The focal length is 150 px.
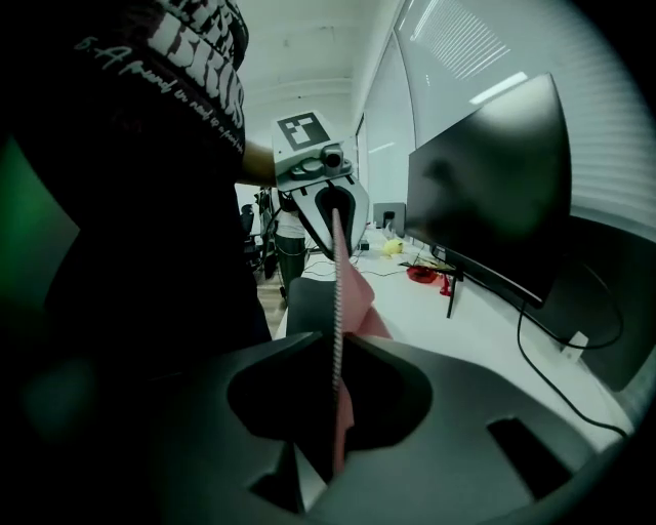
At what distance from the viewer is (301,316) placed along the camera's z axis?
343 mm

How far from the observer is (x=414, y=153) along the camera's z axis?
0.521m

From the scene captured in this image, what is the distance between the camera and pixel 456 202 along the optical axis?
0.323 metres

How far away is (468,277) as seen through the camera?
1.384 feet

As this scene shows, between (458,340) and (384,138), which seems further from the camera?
(384,138)

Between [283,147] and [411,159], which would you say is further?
[411,159]

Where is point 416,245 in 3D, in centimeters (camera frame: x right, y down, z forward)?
(50.8, -7.6, 84.1)

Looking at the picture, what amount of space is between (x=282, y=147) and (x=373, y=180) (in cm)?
182.3

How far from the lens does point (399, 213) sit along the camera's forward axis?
0.995 meters

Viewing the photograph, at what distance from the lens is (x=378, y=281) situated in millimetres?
483

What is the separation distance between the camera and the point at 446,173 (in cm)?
34.7

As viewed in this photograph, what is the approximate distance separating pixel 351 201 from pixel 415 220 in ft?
1.676

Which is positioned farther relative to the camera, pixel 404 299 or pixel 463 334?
pixel 404 299

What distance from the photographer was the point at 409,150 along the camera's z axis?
79.7 cm

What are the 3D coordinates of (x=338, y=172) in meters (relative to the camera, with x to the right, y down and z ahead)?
(0.011, -0.113, 0.189)

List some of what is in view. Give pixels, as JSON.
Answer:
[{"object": "mat", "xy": [355, 291]}, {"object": "dark monitor", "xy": [491, 194]}]

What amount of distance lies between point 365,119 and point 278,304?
2747 millimetres

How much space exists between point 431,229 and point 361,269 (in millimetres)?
287
